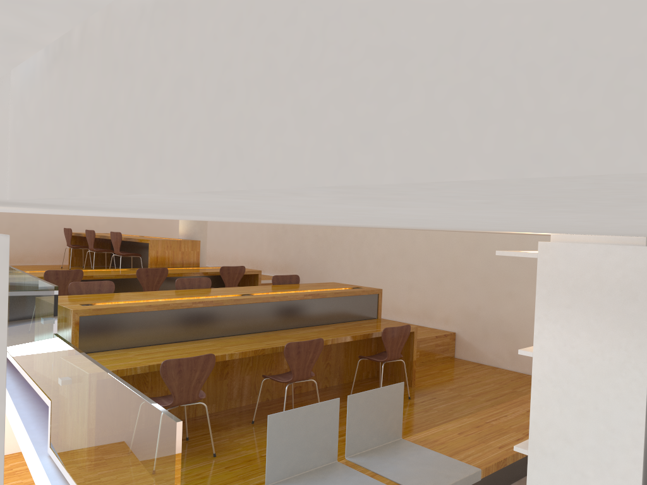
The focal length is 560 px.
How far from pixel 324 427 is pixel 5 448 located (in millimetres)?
9276

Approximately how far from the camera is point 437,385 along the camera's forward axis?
5645 mm

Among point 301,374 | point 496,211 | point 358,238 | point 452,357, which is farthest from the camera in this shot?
point 358,238

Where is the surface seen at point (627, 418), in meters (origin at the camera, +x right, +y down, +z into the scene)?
(0.89, 0.51, 1.64)

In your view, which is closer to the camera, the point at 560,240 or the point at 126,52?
the point at 126,52

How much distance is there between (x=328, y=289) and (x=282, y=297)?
0.83m

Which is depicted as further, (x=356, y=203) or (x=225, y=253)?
(x=225, y=253)

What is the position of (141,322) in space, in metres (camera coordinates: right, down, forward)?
(-1.36, 0.59, 4.17)

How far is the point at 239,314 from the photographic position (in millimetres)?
4755

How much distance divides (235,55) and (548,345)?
1.83 meters

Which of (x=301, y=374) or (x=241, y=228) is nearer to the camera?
(x=301, y=374)

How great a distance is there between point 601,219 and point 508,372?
6.43m

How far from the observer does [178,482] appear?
220cm

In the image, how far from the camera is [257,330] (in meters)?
4.89

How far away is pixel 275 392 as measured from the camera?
16.4 ft

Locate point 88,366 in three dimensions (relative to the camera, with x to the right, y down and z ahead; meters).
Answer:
(-1.30, 0.69, 3.10)

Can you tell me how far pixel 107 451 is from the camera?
281 centimetres

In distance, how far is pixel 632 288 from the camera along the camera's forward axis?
1631 millimetres

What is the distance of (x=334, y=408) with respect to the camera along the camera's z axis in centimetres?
286

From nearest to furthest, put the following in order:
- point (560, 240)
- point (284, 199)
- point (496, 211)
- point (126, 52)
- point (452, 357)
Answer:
point (284, 199) → point (126, 52) → point (496, 211) → point (560, 240) → point (452, 357)

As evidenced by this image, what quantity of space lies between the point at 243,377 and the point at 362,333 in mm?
1126

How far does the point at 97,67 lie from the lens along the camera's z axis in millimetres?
300

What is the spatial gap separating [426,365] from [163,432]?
4623 millimetres
